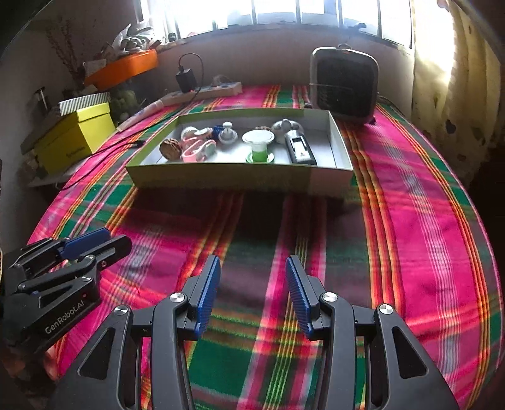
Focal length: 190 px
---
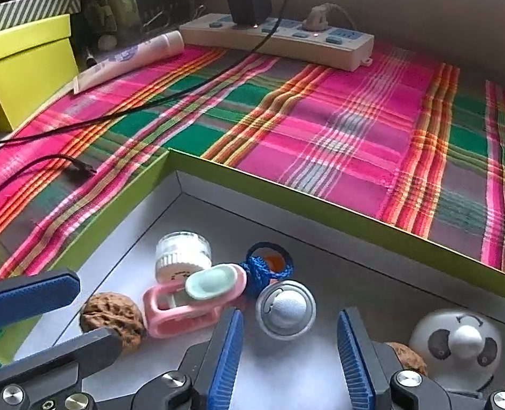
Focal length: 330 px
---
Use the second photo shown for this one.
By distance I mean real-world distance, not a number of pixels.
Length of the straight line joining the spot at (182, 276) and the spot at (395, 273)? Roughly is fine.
Approx. 4 inches

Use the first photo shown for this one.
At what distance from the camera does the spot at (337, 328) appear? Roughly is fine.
Approx. 2 inches

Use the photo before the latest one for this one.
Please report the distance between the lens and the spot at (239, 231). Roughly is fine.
Approx. 6 inches

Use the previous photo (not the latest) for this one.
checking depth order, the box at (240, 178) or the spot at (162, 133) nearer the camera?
The box at (240, 178)

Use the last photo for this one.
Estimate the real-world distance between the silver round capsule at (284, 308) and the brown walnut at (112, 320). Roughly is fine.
Approx. 3 inches

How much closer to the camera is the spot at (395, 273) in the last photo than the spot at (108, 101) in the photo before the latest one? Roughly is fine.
10 inches

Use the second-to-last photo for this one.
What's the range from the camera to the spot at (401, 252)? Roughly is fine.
Approx. 5 inches

